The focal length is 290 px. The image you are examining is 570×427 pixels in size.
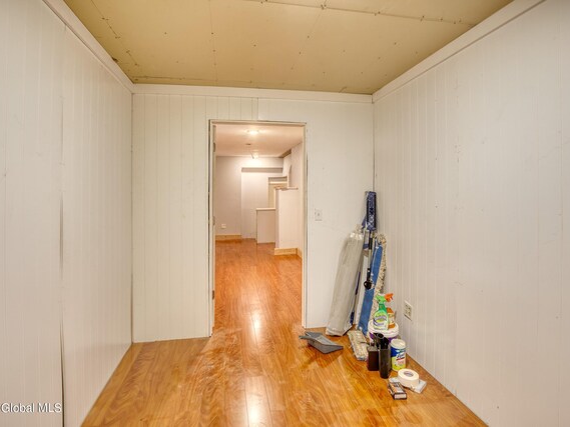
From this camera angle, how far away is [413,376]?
208 cm

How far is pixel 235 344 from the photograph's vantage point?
2.68 meters

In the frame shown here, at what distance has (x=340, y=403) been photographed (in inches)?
75.3

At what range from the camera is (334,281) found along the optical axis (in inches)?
120

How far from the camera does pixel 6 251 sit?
1.12 m

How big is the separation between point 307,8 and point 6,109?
4.87ft

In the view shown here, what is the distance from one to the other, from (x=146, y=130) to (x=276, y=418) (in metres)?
2.51

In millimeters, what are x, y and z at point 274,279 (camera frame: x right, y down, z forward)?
(-162, 1069, 4733)

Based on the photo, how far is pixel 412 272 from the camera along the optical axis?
95.5 inches

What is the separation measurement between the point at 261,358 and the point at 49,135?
2122 millimetres

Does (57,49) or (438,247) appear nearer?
(57,49)

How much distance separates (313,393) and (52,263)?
176 centimetres

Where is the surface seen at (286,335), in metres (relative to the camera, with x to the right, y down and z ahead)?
(0.01, 1.19, 2.86)

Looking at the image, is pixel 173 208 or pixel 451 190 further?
pixel 173 208

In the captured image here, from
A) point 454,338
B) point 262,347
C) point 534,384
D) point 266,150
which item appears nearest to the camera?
point 534,384

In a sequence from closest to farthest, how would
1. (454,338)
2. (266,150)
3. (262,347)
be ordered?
(454,338), (262,347), (266,150)

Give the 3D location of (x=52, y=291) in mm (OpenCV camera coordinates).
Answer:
(-1144, 385, 1433)

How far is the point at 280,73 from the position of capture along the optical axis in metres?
2.49

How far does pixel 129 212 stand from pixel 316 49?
2.06 m

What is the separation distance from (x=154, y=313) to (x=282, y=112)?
2290 mm

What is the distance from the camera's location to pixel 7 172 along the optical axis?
113 cm

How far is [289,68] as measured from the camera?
240 cm
